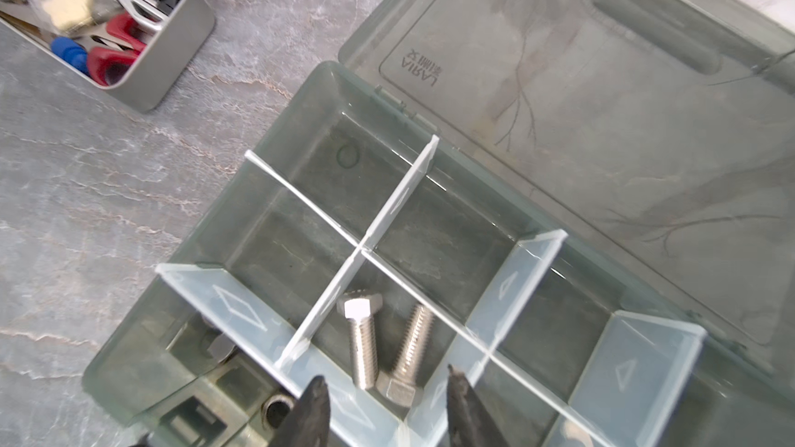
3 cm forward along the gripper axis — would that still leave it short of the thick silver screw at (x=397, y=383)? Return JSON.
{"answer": true}

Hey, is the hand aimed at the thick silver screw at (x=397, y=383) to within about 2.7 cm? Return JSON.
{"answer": false}

